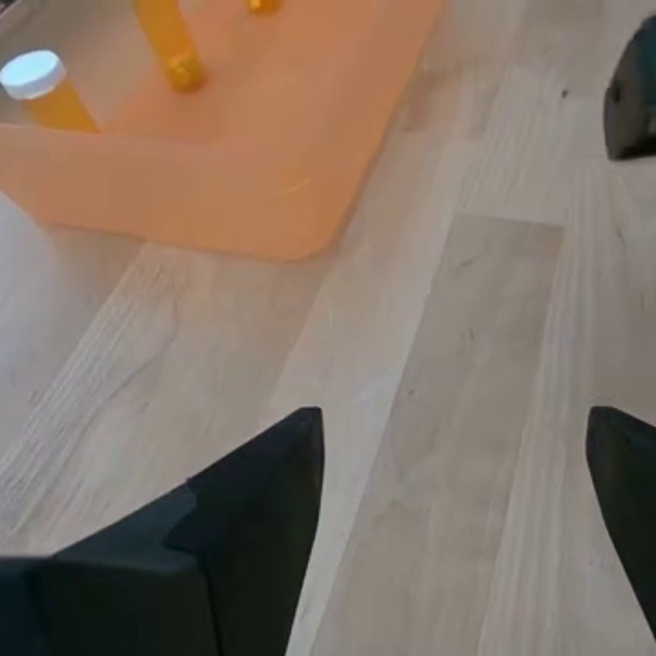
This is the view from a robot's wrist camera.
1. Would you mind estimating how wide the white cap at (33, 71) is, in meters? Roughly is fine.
0.03 m
